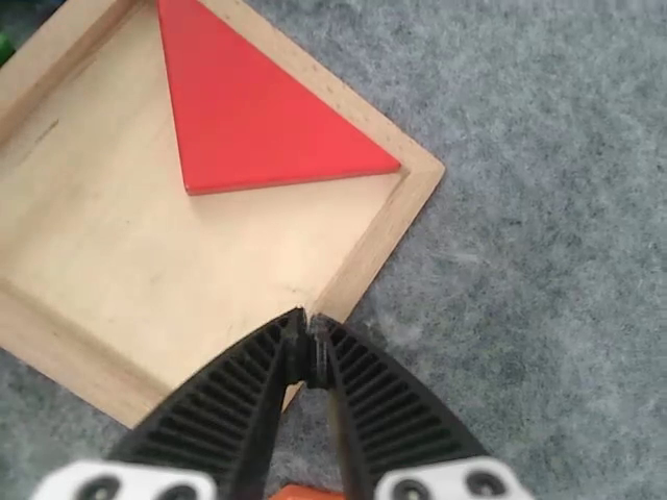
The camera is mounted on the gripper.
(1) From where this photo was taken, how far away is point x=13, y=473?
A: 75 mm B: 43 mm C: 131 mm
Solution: C: 131 mm
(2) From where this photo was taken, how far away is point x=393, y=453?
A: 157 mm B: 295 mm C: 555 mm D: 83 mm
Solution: D: 83 mm
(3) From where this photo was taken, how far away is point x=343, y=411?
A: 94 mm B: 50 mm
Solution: A: 94 mm
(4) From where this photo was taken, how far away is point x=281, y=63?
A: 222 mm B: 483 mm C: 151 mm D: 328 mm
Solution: C: 151 mm
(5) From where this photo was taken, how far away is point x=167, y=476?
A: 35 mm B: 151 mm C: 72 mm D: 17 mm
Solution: C: 72 mm
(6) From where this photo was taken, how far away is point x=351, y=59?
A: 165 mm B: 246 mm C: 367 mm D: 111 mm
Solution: A: 165 mm
